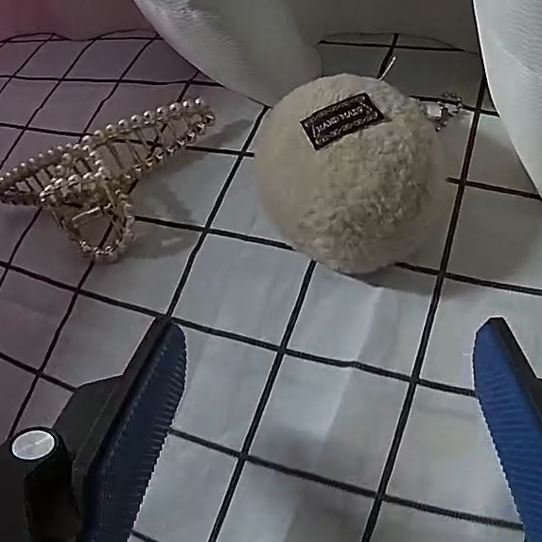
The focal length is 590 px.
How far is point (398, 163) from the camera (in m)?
0.180
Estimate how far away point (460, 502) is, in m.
0.154
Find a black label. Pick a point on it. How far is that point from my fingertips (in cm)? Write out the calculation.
Where the fingertips would meet: at (333, 356), depth: about 12.9 cm
Black label: at (350, 113), depth: about 19.2 cm
Ahead = object depth - fingertip depth = 19.2 - 12.9 = 6.3 cm
Right of the fingertips: about 0.6 cm
Down from the fingertips: about -6.3 cm
Total distance = sqrt(ahead^2 + right^2 + down^2) = sqrt(6.3^2 + 0.6^2 + (-6.3)^2) = 8.9 cm
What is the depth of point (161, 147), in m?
0.252
